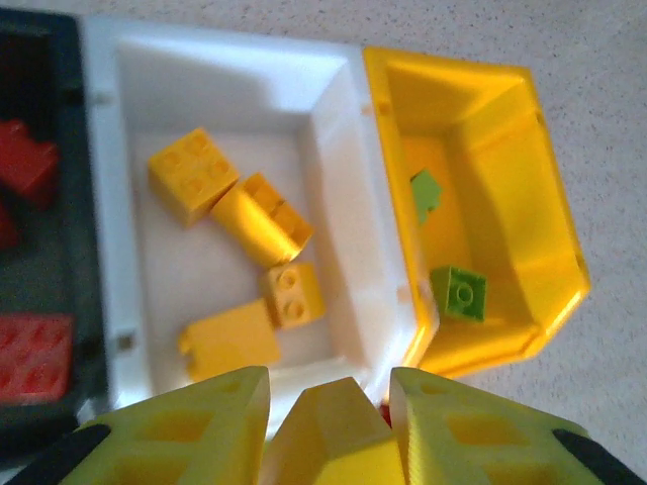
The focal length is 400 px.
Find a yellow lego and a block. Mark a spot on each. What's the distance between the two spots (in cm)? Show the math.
Yellow lego: at (290, 290), depth ≈ 20.3 cm
Block: at (253, 211), depth ≈ 19.9 cm
Offset in the image plane ≈ 4.4 cm
Depth offset = 20.3 − 19.9 = 0.4 cm
Distance = √(offset in the image plane² + depth offset²) = √(4.4² + 0.4²) = 4.4 cm
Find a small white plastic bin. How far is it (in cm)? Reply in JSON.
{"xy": [284, 103], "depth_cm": 21.6}
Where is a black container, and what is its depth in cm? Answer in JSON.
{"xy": [51, 273], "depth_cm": 19.0}
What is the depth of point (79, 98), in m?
0.141
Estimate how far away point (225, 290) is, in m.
0.220
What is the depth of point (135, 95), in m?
0.183
